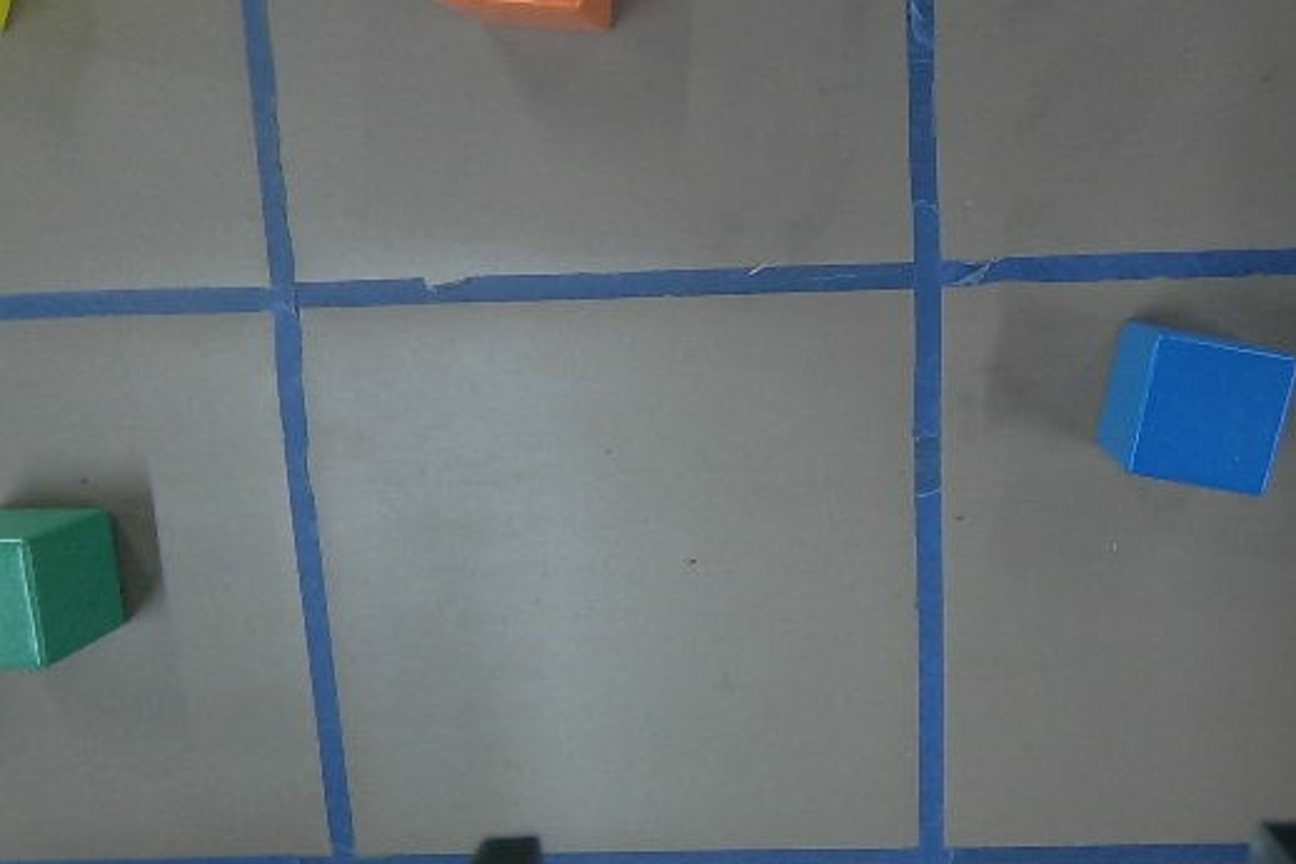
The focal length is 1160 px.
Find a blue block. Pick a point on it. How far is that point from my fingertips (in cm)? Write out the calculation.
Where the fingertips would meet: pixel (889, 855), depth ≈ 16.0 cm
Blue block: pixel (1194, 405), depth ≈ 39.1 cm
Ahead = object depth - fingertip depth = 39.1 - 16.0 = 23.1 cm
Right of the fingertips ≈ 12.0 cm
Down from the fingertips ≈ -6.8 cm
Total distance = √(ahead² + right² + down²) = √(23.1² + 12.0² + (-6.8)²) = 26.9 cm
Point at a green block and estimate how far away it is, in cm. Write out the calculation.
Pixel: (58, 550)
Opposite edges: (62, 510), (62, 657)
Size in pixels = 657 - 510 = 147 px
Actual size ≈ 5.5 cm
Distance from the camera = focal length × actual size / size in pixels = 1160 × 5.5 / 147 = 43.4 cm
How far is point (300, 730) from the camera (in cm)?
47.7
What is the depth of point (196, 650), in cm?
47.2
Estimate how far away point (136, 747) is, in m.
0.481
